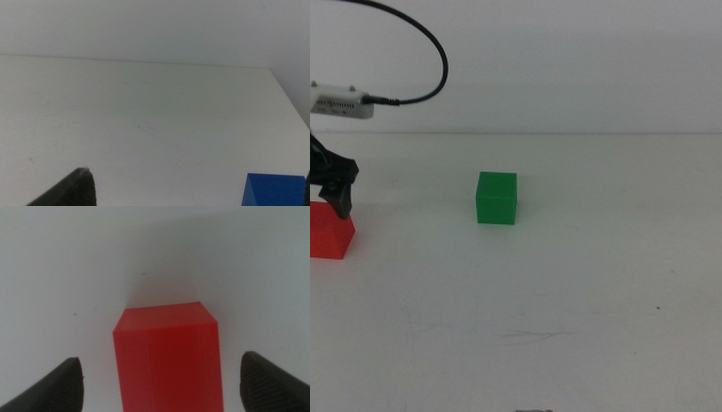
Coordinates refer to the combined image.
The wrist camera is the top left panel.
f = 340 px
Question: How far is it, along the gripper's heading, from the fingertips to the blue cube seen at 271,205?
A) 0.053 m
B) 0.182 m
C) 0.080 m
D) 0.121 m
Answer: D)

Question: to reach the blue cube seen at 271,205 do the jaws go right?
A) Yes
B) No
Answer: A)

